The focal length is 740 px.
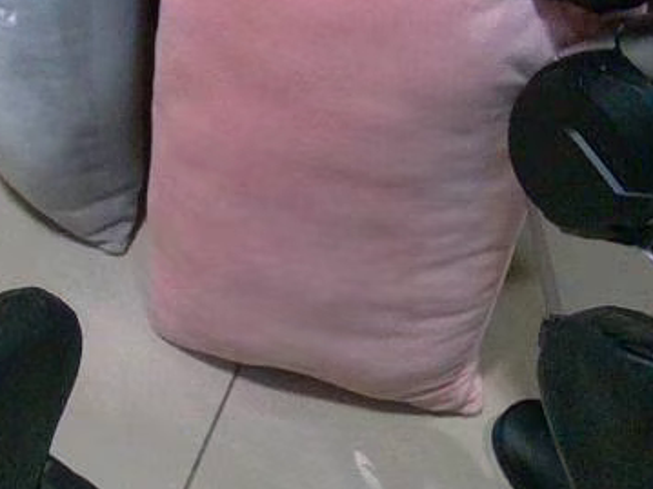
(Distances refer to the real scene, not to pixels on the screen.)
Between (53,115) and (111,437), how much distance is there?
0.25 m

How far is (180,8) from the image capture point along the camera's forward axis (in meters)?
0.40

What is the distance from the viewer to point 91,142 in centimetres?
53.1

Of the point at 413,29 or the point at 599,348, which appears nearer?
the point at 599,348

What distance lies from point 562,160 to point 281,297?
0.672ft

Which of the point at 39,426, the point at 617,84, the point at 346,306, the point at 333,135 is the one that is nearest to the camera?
the point at 39,426

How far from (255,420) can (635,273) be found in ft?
1.04

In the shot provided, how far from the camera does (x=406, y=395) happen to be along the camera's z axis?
1.880 ft

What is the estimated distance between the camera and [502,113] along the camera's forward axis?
0.37 metres

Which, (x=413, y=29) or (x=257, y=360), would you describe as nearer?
(x=413, y=29)

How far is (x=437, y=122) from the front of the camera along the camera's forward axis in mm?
374

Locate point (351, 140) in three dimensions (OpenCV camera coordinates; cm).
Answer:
(1.3, -5.3, 39.1)

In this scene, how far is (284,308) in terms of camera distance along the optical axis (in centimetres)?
49.5

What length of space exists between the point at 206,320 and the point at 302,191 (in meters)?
0.17

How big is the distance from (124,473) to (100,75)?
0.29 meters

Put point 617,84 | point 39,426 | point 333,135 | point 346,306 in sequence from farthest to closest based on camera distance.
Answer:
point 346,306
point 333,135
point 617,84
point 39,426

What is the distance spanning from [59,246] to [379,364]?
30.2 cm

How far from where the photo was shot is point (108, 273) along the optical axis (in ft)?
2.05

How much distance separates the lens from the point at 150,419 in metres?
0.57

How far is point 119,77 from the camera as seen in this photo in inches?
19.68

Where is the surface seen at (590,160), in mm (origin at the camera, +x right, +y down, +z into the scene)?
(114, -36, 339)

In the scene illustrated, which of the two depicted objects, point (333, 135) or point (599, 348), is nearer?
point (599, 348)

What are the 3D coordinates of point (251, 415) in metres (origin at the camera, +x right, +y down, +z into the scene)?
(-0.059, 0.137, 0.585)
